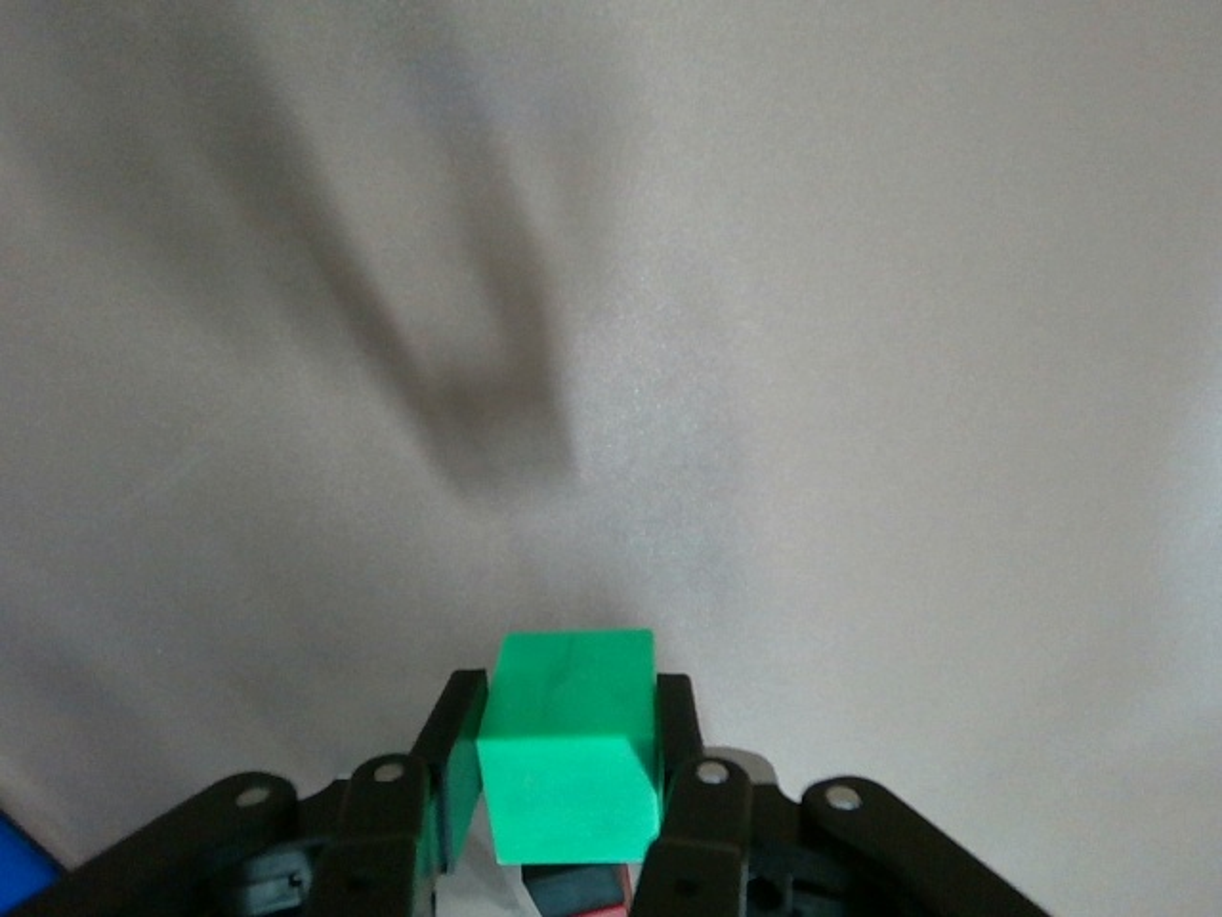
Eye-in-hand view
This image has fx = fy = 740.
### Does the bright green cube stretch wider than 5.3 cm?
no

### How far does the bright green cube lie from the point of view of this shot in cm?
13 cm

